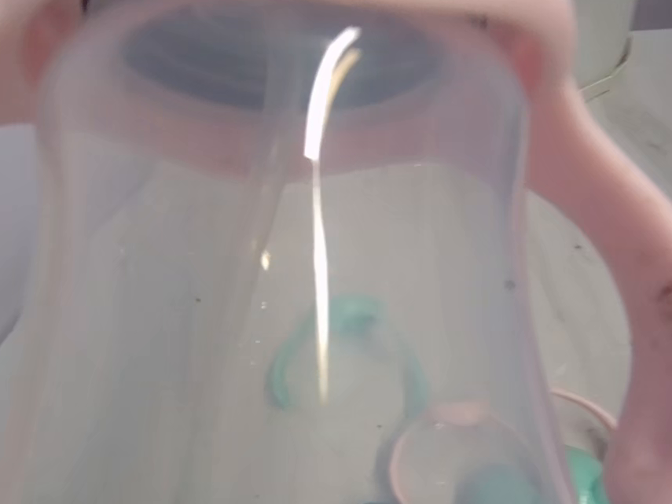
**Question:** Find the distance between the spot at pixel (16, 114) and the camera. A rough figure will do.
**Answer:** That's 6 centimeters.

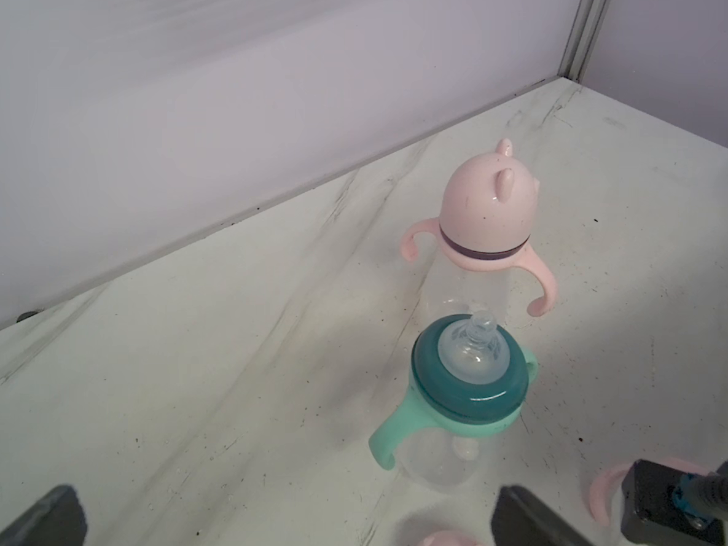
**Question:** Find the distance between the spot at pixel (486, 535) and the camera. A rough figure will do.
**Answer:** That's 34 centimeters.

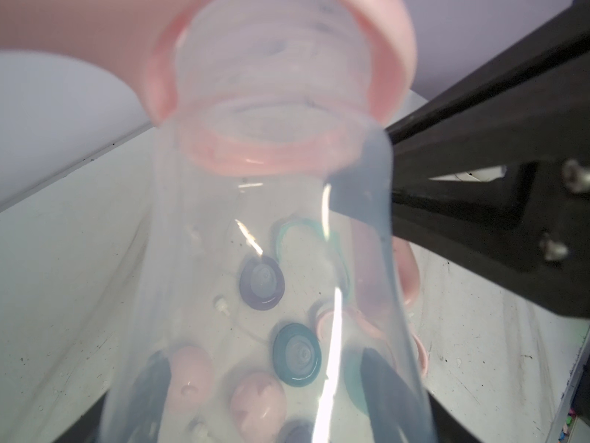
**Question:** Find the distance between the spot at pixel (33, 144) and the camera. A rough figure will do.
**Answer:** That's 35 centimeters.

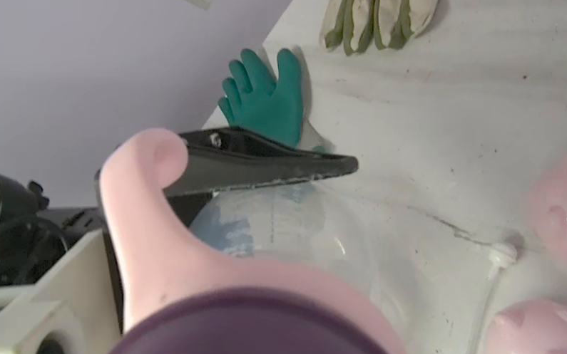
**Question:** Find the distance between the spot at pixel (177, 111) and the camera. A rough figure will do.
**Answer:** That's 71 centimeters.

